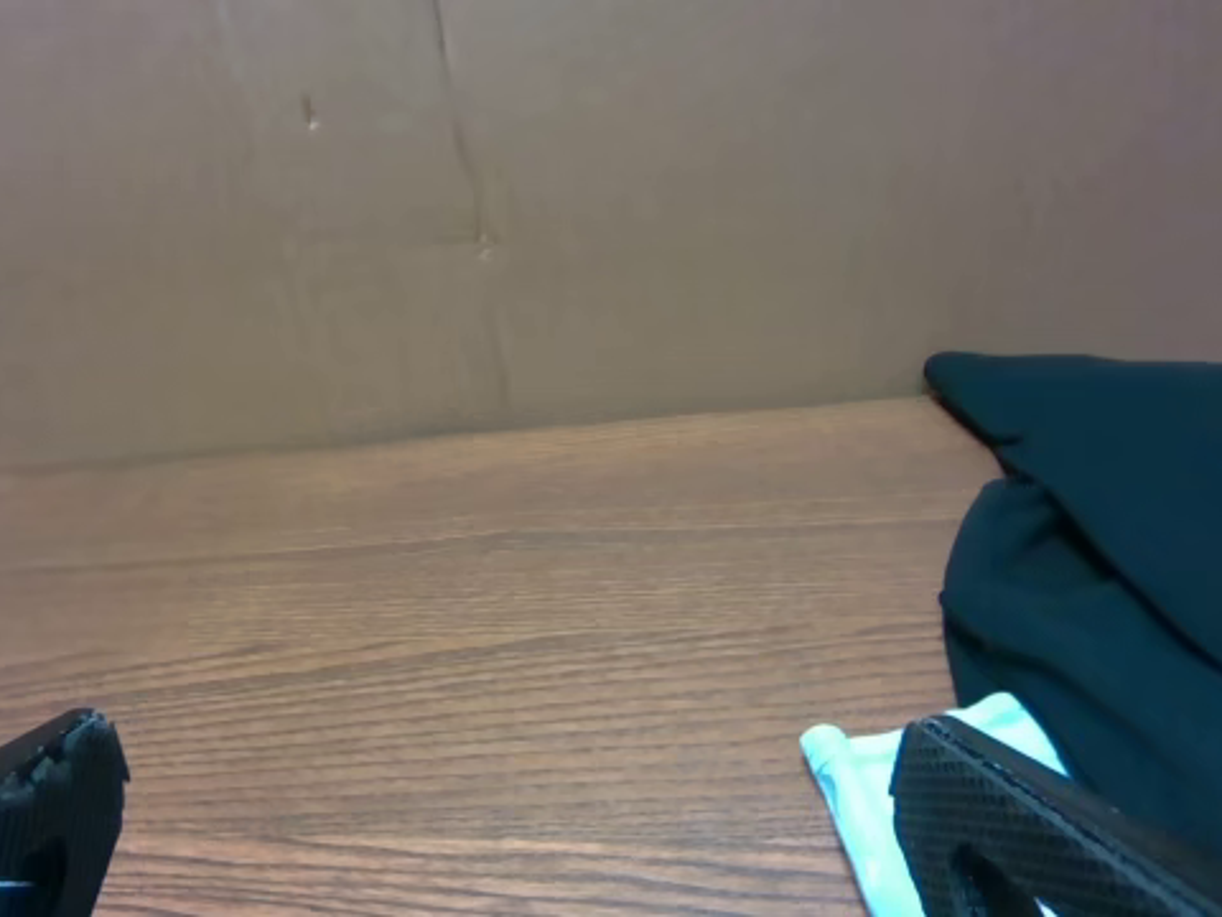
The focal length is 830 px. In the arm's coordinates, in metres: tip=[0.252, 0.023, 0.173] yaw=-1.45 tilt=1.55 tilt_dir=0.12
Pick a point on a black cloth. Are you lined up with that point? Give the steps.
Black cloth: at (1134, 597)
Spot straight below the gripper: below the picture
Offset right in the picture ≈ 0.247 m
Offset up in the picture ≈ 0.222 m
Picture right, in the arm's axes = (cos(yaw), sin(yaw)) = (cos(-1.45), sin(-1.45)) = (0.121, -0.993)
Picture up, in the arm's axes = (-sin(yaw), cos(yaw)) = (0.993, 0.121)
Move = offset right × picture right + offset up × picture up = 0.247 × (0.121, -0.993) + 0.222 × (0.993, 0.121) = (0.250, -0.218) m
Goal = tip + move = (0.252, 0.023) + (0.250, -0.218) = (0.502, -0.195) m
Distance to move = √(0.250² + (-0.218)²) = 0.332 m
Lined up (within 0.02 m)? 0.332 ≥ 0.02, so no
